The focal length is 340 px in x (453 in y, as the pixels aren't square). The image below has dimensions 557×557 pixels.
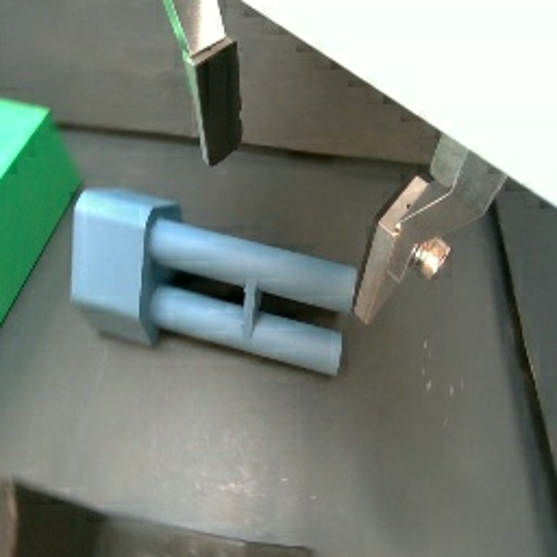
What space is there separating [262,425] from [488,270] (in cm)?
16.9

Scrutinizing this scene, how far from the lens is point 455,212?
0.293 feet

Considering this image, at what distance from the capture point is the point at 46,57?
0.281 m

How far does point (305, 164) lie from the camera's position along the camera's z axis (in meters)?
0.273

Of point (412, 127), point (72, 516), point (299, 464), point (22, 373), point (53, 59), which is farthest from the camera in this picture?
point (53, 59)

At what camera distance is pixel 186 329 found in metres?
0.196

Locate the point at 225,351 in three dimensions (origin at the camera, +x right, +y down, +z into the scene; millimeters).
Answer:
(-29, 33, 208)

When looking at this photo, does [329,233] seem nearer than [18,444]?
No

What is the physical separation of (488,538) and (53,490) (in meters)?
0.221

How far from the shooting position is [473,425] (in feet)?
0.610

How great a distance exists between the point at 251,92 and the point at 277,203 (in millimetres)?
70

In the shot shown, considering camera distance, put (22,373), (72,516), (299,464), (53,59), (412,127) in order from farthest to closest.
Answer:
(53,59)
(412,127)
(22,373)
(299,464)
(72,516)

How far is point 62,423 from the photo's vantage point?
19.1 centimetres

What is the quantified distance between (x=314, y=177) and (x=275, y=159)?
34mm

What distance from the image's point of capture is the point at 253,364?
0.204 meters

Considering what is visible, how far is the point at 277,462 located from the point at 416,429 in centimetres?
7.8

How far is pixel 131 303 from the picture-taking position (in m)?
0.182

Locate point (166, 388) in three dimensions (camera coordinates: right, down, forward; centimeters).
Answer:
(-6.2, 4.8, 19.9)

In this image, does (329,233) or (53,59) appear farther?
(53,59)

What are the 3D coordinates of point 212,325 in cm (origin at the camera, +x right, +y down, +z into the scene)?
(-3.4, 2.0, 19.2)

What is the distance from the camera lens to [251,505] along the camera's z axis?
6.78 inches

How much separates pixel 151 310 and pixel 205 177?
0.352 feet

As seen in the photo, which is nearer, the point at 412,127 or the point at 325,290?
the point at 325,290
